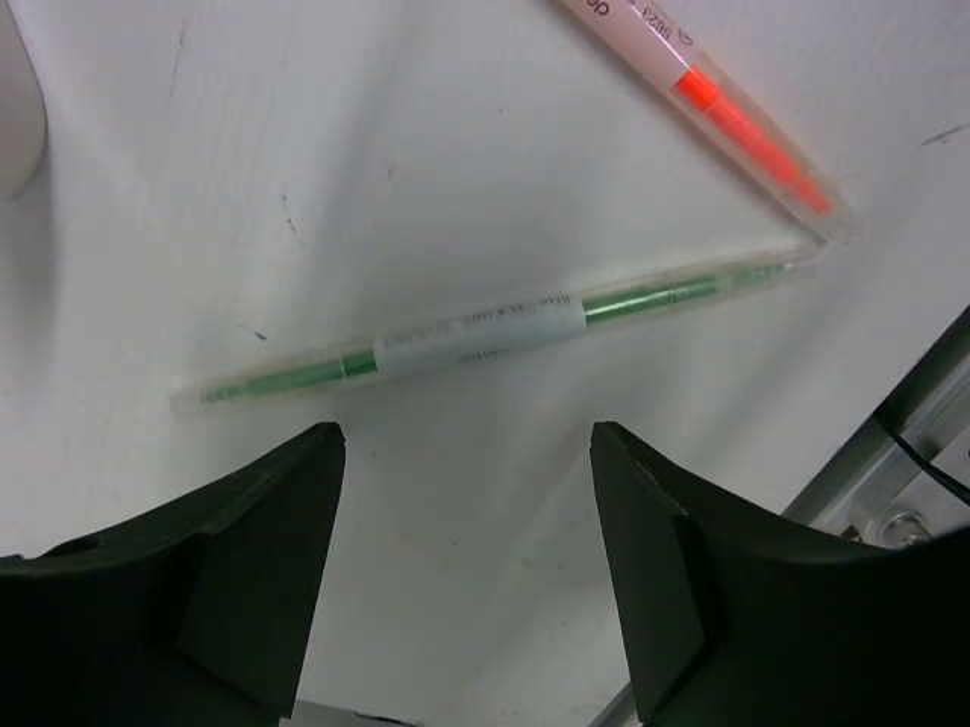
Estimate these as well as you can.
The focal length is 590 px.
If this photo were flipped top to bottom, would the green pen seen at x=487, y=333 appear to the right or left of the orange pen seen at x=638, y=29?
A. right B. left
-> B
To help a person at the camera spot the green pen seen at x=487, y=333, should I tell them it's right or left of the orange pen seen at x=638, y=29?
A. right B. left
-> B
